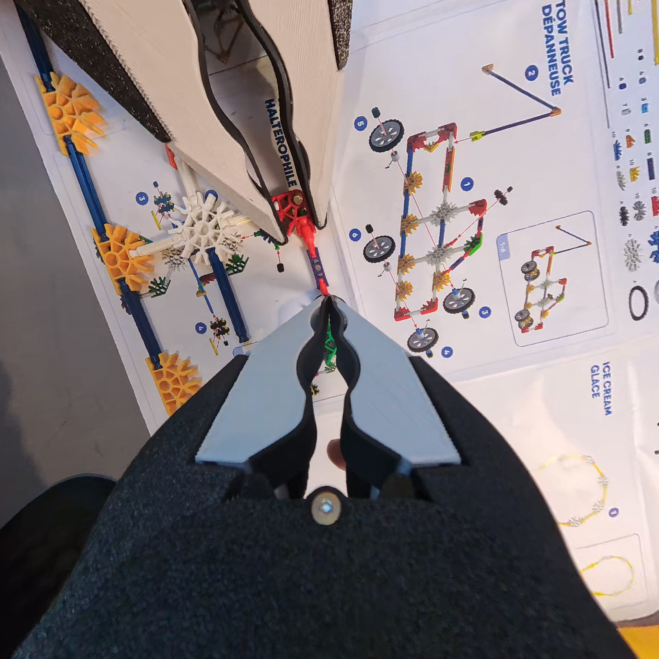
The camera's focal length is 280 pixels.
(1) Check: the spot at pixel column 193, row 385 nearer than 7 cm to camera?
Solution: no
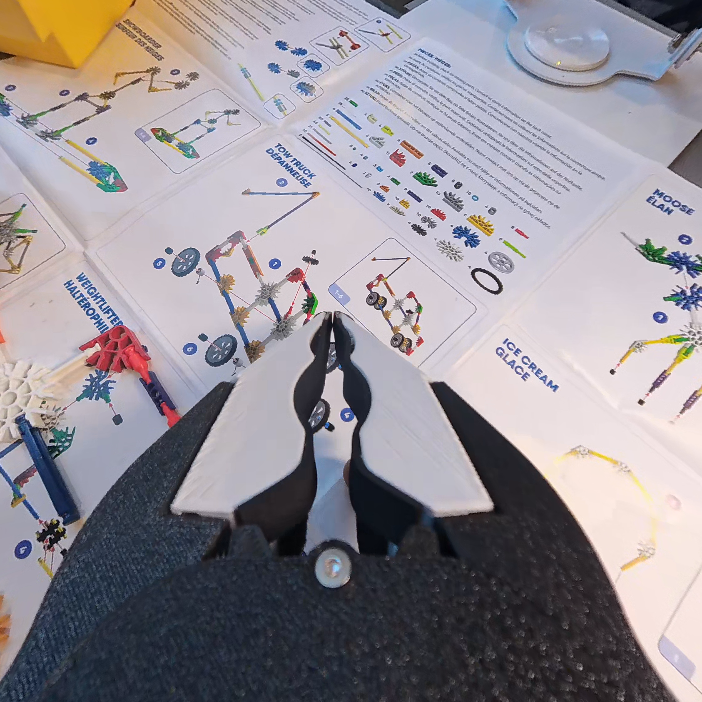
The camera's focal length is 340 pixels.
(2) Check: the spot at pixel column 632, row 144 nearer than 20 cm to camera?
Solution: no
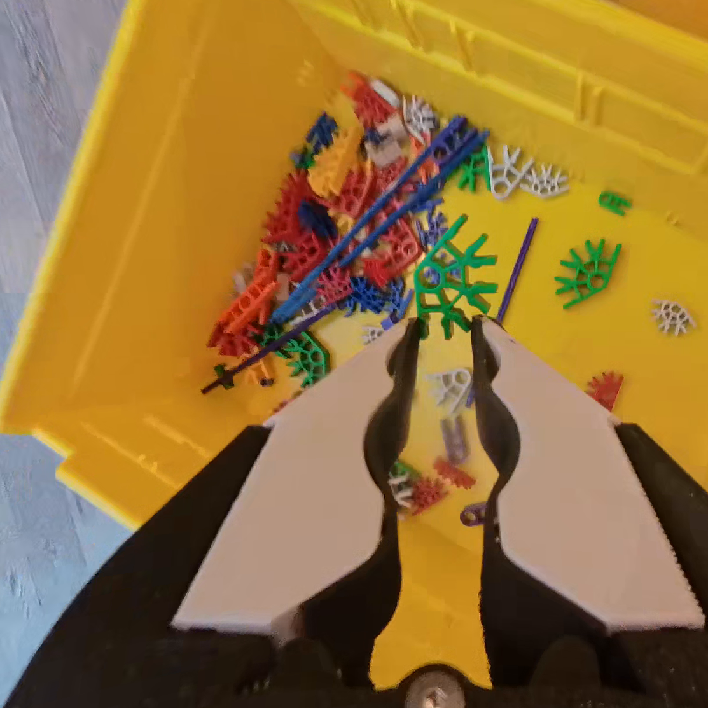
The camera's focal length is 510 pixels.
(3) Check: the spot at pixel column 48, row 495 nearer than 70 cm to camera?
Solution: no
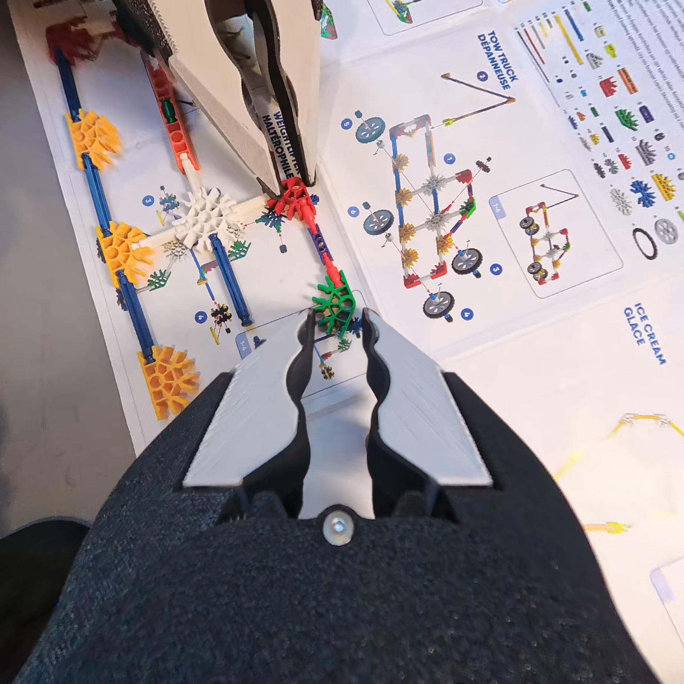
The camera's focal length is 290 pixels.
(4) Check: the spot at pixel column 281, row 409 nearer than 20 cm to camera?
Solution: yes
